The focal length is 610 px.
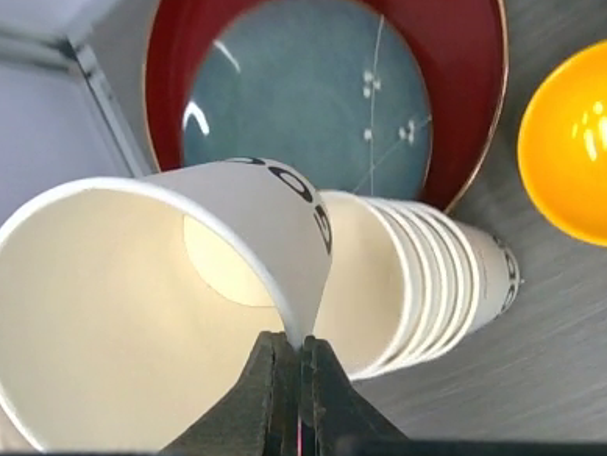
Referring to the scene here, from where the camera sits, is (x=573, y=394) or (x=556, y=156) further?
(x=573, y=394)

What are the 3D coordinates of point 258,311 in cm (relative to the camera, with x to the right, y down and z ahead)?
(-1.6, 3.0, 22.0)

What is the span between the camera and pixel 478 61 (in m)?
0.409

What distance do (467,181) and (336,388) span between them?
0.319 m

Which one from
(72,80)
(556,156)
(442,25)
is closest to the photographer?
(556,156)

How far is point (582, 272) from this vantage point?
0.395 meters

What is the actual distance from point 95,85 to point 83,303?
1.594 ft

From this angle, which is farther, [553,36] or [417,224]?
[553,36]

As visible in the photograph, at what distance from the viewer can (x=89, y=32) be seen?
61.1 centimetres

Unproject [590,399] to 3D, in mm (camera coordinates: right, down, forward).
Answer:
(191, 113, 396)

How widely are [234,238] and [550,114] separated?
0.933ft

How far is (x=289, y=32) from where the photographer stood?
1.524ft

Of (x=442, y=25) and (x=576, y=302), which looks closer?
(x=576, y=302)

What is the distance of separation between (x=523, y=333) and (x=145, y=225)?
306 millimetres

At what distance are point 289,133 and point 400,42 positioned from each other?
11.1 centimetres

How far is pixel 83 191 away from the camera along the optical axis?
5.55 inches

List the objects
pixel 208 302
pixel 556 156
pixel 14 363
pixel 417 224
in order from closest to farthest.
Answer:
pixel 14 363 < pixel 208 302 < pixel 417 224 < pixel 556 156

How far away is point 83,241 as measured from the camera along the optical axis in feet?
0.558

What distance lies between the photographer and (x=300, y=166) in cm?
47.7

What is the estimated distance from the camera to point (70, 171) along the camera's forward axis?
1.922 feet

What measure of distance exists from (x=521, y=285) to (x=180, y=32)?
1.127 ft

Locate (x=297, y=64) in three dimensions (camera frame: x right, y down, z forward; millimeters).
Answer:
(-5, -122, 470)

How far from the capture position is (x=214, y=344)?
8.09 inches
